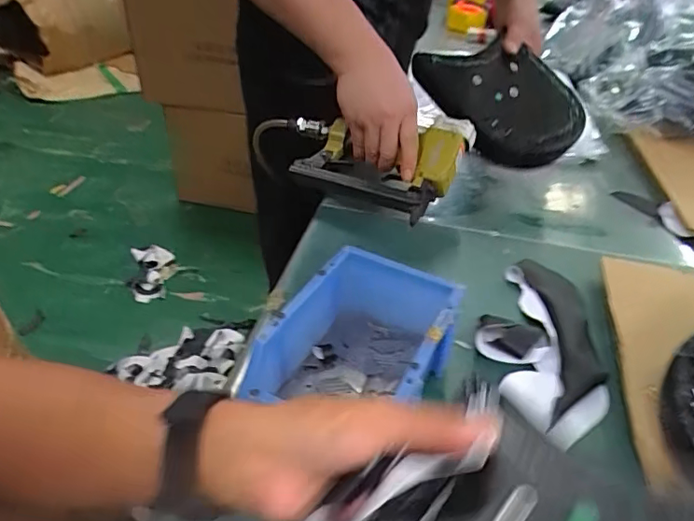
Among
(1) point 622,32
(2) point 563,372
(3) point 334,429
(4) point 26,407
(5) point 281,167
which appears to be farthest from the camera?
(1) point 622,32

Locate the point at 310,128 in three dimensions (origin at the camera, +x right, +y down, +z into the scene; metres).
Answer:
(-0.050, -0.178, 0.706)

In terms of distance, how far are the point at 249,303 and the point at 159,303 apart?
0.29 m

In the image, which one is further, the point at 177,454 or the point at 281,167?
the point at 281,167

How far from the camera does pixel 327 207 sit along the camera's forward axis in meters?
0.69

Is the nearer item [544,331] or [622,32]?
[544,331]

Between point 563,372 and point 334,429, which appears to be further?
point 563,372

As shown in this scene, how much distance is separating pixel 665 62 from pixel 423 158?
53.0cm

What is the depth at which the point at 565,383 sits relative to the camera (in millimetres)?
465

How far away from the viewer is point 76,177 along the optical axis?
2046mm

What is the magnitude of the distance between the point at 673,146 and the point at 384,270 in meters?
0.68

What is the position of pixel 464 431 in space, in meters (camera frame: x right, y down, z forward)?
(0.056, 0.082, 0.251)

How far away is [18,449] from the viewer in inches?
10.75

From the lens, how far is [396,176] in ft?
2.08

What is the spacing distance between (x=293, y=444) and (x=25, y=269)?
174.6cm

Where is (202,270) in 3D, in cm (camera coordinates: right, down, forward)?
(-46.8, 3.2, 170.4)

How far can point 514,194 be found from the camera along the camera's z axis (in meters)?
0.73

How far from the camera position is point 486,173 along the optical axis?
0.76 m

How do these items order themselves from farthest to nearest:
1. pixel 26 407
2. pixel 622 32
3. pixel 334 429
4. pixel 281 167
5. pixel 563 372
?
1. pixel 622 32
2. pixel 281 167
3. pixel 563 372
4. pixel 26 407
5. pixel 334 429

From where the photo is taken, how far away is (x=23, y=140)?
7.774ft

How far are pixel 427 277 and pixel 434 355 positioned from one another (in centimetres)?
8.1

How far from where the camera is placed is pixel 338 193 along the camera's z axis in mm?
667

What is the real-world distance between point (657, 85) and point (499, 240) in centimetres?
46.3
